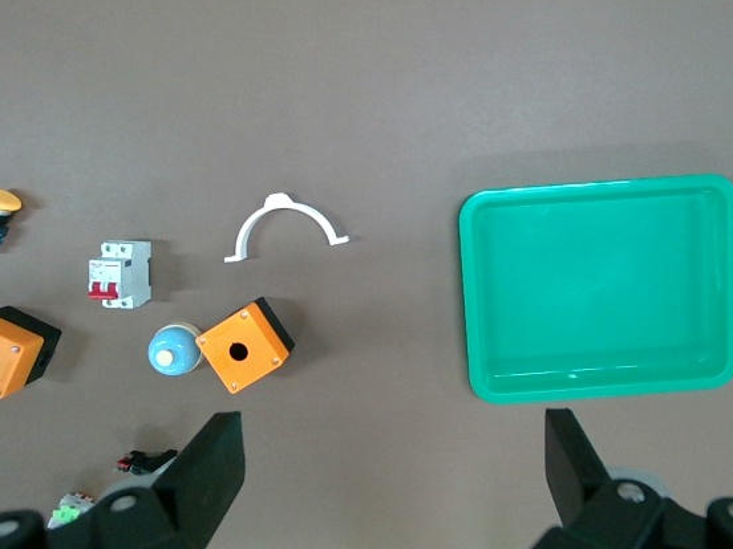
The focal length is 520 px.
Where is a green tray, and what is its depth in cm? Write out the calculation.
Position in the image: (603, 284)
Edge pixels: (596, 183), (611, 394)
Size in pixels = sqrt((611 - 596)^2 + (394 - 183)^2) = 212 px
True size: about 26.1 cm
Depth = focal length * true size / size in pixels = 520 * 26.1 / 212 = 64.0 cm
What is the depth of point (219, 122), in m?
0.621
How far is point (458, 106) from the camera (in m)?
0.619
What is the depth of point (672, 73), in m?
0.614
